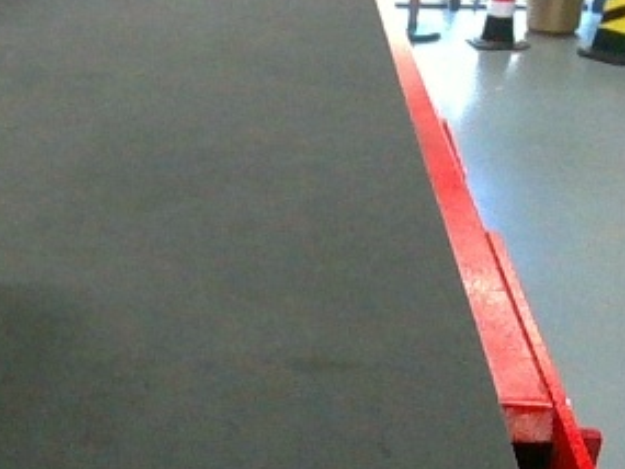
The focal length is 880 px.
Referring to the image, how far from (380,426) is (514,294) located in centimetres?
18.0

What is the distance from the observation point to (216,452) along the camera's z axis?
1.444 ft

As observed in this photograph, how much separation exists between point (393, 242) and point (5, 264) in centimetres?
28.8

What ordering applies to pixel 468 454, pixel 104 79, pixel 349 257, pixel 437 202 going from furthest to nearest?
1. pixel 104 79
2. pixel 437 202
3. pixel 349 257
4. pixel 468 454

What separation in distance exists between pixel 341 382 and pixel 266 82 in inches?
23.99

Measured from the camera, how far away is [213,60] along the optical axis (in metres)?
1.13

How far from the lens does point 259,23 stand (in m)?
1.31

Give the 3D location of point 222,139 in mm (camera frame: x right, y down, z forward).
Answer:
(-90, -93, 875)

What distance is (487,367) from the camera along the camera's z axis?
51.8 centimetres

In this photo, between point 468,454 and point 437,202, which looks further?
point 437,202

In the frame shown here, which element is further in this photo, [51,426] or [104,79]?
[104,79]

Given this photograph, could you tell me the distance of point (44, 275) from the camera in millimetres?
609

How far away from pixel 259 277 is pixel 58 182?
0.25 m

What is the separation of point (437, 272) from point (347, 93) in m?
0.43

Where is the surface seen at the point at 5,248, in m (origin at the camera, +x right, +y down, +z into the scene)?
(-0.230, 0.011, 0.645)

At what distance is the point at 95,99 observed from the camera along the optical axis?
0.98m

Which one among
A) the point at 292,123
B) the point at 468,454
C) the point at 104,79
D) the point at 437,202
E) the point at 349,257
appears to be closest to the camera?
the point at 468,454

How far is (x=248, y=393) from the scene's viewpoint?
1.599 feet

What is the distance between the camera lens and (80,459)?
1.412 feet

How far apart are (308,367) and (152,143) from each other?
0.41 meters

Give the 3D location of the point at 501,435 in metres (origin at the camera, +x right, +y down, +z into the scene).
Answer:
(0.099, 0.106, 0.460)

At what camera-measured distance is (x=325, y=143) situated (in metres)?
0.87

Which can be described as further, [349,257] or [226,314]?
[349,257]
